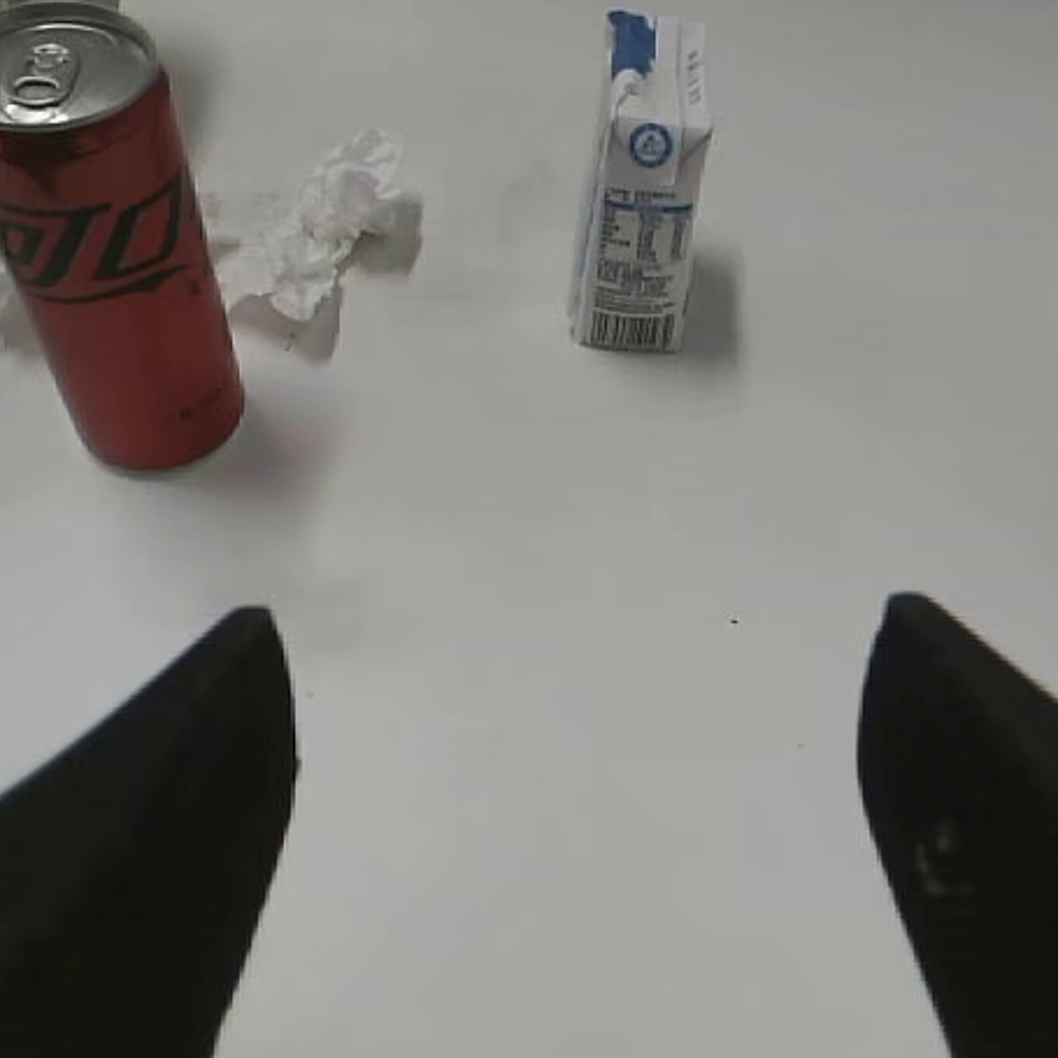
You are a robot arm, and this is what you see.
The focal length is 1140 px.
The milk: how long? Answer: approx. 115 millimeters
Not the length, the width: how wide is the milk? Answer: approx. 35 millimeters
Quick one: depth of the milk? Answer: approx. 401 millimeters
